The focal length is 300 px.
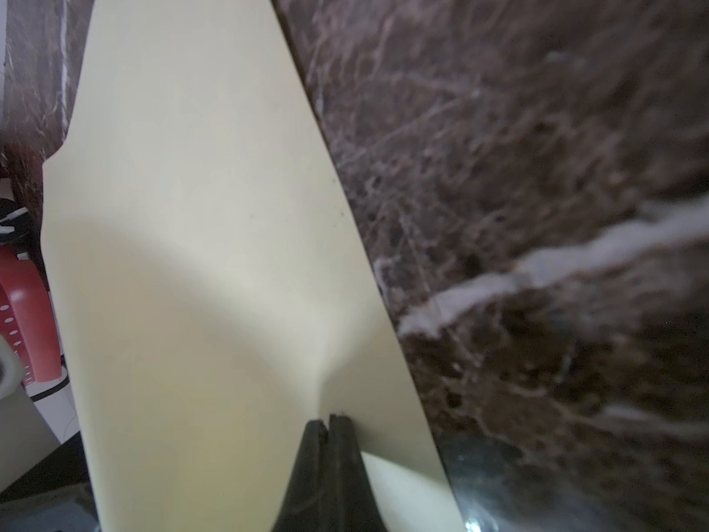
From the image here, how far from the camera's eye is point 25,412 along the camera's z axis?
0.514ft

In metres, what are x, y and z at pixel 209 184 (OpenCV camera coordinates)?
(-0.047, -0.024, 0.091)

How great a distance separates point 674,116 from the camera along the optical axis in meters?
0.041

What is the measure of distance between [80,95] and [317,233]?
5.70 inches

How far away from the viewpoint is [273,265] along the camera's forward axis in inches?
3.47

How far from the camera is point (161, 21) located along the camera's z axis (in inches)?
3.25

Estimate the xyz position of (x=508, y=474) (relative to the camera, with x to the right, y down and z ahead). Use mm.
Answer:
(33, 43, 69)

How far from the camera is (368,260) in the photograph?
0.233ft

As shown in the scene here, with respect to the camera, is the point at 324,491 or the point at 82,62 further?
the point at 82,62

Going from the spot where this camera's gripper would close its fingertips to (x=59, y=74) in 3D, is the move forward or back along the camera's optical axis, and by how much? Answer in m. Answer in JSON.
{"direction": "forward", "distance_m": 0.039}

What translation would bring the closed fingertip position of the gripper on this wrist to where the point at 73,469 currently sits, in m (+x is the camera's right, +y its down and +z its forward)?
(-0.152, 0.058, 0.061)

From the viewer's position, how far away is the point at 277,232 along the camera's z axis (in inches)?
3.26

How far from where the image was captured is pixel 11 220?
0.227 meters

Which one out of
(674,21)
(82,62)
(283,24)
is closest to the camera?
(674,21)

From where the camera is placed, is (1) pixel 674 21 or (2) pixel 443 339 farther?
(2) pixel 443 339

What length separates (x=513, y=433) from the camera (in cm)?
6.5

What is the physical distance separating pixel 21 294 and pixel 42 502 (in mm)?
245

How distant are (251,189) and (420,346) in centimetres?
6.0

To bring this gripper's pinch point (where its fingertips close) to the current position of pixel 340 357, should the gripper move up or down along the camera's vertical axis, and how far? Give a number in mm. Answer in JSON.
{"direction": "up", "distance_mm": 26}

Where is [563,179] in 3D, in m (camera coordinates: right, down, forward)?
(0.031, -0.012, 0.048)

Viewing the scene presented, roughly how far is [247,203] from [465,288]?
0.062 metres

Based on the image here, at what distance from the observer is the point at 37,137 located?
0.596 ft

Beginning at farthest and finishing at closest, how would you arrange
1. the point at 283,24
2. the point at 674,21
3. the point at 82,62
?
the point at 82,62 > the point at 283,24 > the point at 674,21

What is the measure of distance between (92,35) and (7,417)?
191 millimetres

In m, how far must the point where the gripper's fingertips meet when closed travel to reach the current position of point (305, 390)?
0.015

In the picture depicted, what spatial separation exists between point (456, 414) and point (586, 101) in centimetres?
6.1
